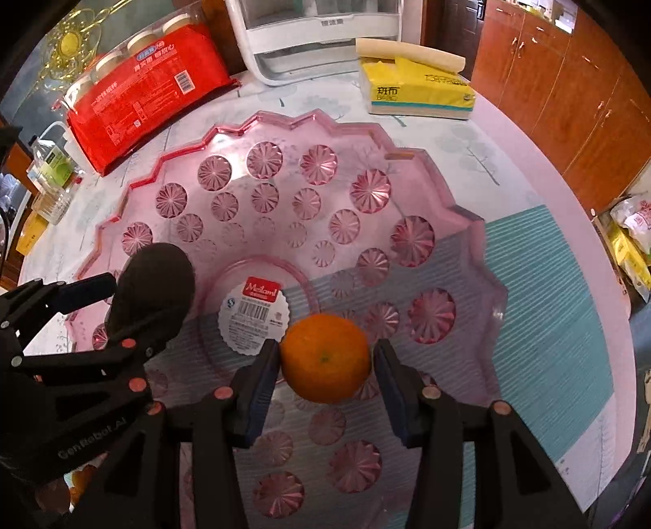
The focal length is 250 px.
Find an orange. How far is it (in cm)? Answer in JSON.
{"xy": [324, 349], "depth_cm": 9.3}
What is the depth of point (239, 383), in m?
0.082
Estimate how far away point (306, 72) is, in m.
0.292
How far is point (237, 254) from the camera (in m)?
0.186
